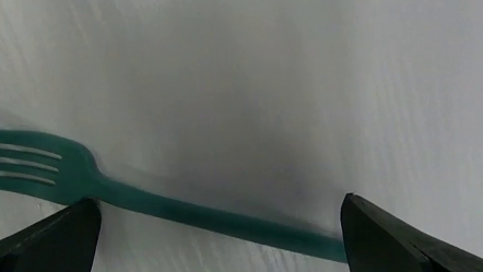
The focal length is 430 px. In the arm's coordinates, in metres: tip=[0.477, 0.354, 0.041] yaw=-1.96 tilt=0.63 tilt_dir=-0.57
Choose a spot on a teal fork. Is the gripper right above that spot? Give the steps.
Teal fork: pixel (40, 165)
Where the gripper would land: (217, 196)
Gap right in the picture ≈ -0.058 m
Gap up in the picture ≈ 0.016 m
Picture right, in the arm's axes = (cos(yaw), sin(yaw)) = (cos(-1.96), sin(-1.96)) = (-0.379, -0.925)
Picture up, in the arm's axes = (-sin(yaw), cos(yaw)) = (0.925, -0.379)
Move = gap right * picture right + gap up * picture up = -0.058 * (-0.379, -0.925) + 0.016 * (0.925, -0.379) = (0.037, 0.048) m
New position = tip + move = (0.477, 0.354) + (0.037, 0.048) = (0.514, 0.402) m
Length of the move = sqrt(0.037^2 + 0.048^2) = 0.061 m
Lined up (within 0.02 m)? 0.061 >= 0.02, so no
